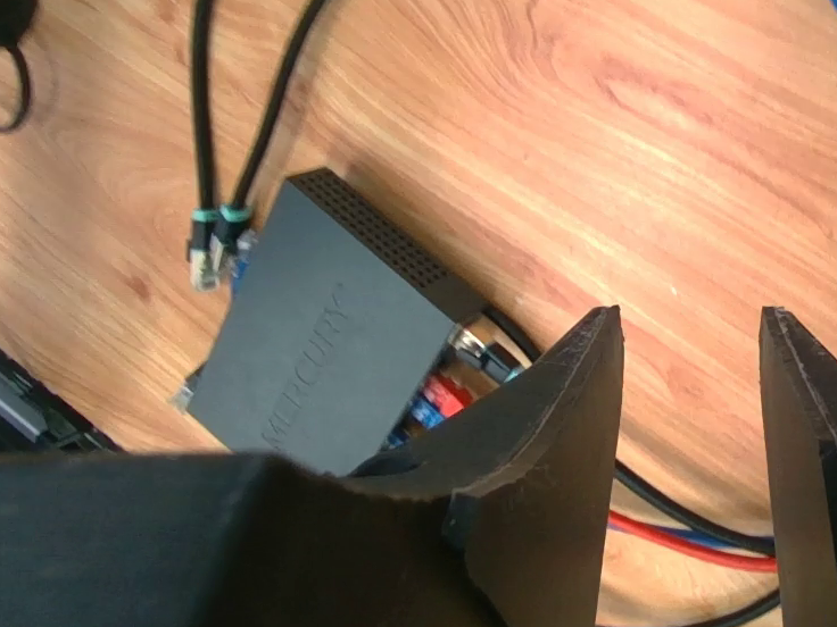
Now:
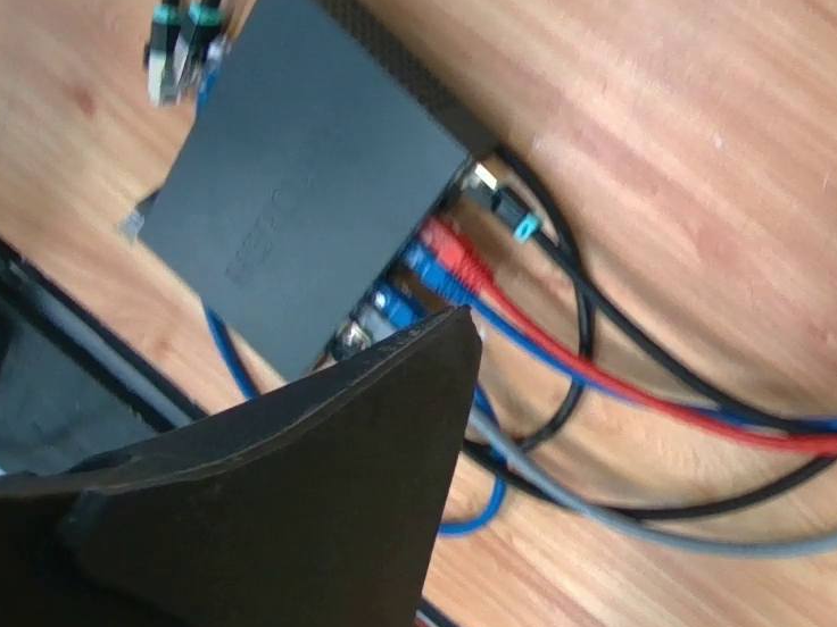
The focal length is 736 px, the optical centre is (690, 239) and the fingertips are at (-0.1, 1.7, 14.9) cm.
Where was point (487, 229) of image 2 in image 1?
[482, 382]
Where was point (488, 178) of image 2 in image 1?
[476, 340]
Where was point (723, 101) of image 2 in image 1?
[673, 255]
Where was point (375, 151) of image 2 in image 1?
[378, 324]
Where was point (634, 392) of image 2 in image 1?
[619, 518]
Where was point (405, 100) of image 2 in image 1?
[399, 279]
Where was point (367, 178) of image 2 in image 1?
[375, 347]
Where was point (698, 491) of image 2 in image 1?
[698, 609]
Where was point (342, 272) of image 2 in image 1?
[360, 430]
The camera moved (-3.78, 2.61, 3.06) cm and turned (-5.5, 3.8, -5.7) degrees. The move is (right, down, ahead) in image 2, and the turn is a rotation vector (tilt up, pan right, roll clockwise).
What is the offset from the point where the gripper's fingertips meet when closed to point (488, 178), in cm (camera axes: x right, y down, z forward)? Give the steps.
Match in image 1: (476, 340)
Lens distortion: small
With the camera's turn undone = (476, 340) rotated by (5.5, -3.8, 5.7) degrees = (418, 246)
Parallax in x = 418 - 488 = -70 px
Pixels from centre = 418 - 690 = -272 px
Depth = (focal length × move right - pixels from centre × move ahead) / parallax = (736 × (-3.78) - (-272) × 3.06) / (-70) = (-2782.08 - (-832.32)) / (-70) = -1949.76 / (-70) = 27.9 cm
Right of the camera = (x - centre x) × depth / focal length = (488 - 690) × 27.9 / 736 = -7.7 cm
Down from the camera = (y - centre y) × depth / focal length = (178 - 239) × 27.9 / 736 = -2.3 cm
From the fingertips = (right, down, depth) - fingertips = (-7.7, -2.3, 27.9) - (-0.1, 1.7, 14.9) = (-7.6, -4.0, 13.0) cm
Between the fingers? no
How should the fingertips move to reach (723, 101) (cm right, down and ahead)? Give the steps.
Match in image 1: (673, 255)
Lens distortion: small
With the camera's turn undone = (673, 255) rotated by (5.5, -3.8, 5.7) degrees = (626, 180)
Parallax in x = 626 - 723 = -97 px
Pixels from centre = 626 - 690 = -64 px
Depth = (focal length × move right - pixels from centre × move ahead) / parallax = (736 × (-3.78) - (-64) × 3.06) / (-97) = (-2782.08 - (-195.84)) / (-97) = -2586.24 / (-97) = 26.7 cm
Right of the camera = (x - centre x) × depth / focal length = (723 - 690) × 26.7 / 736 = 1.2 cm
Down from the camera = (y - centre y) × depth / focal length = (101 - 239) × 26.7 / 736 = -5.0 cm
From the fingertips = (right, down, depth) - fingertips = (1.2, -5.0, 26.7) - (-0.1, 1.7, 14.9) = (1.3, -6.7, 11.8) cm
Between the fingers? no
